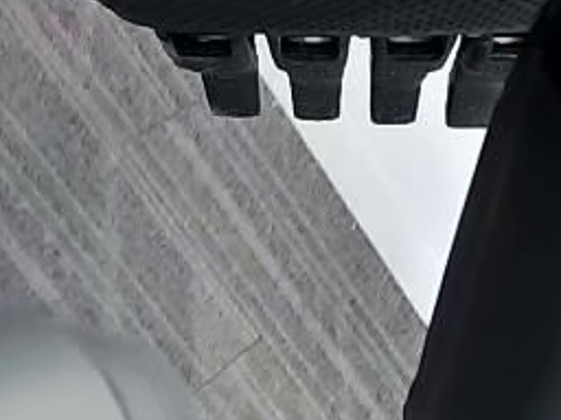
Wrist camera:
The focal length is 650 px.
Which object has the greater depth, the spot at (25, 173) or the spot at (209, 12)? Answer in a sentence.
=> The spot at (25, 173) is the farther one.
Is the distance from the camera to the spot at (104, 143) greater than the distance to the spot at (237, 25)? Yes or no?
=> yes
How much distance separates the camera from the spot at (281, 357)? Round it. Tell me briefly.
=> About 24 inches.
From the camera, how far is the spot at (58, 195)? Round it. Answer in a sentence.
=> It's roughly 23 inches from the lens.
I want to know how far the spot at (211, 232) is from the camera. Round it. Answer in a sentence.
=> It's about 24 inches away.
